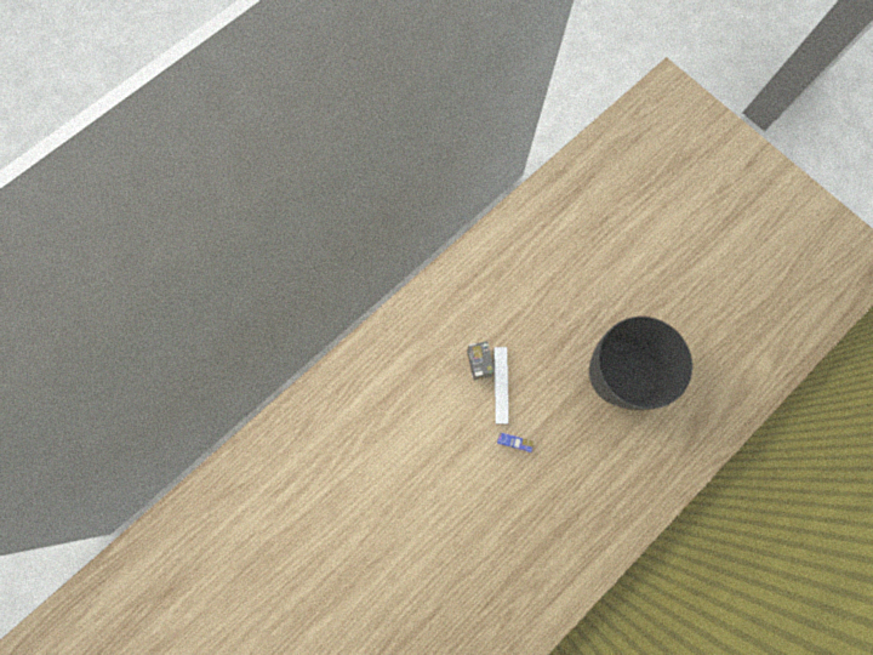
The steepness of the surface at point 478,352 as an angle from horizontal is 1°.
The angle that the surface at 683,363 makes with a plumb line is 4°.
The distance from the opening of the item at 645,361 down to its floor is 12.8 centimeters.
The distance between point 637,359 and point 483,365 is 32.0 centimeters.
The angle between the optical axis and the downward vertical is 14°.
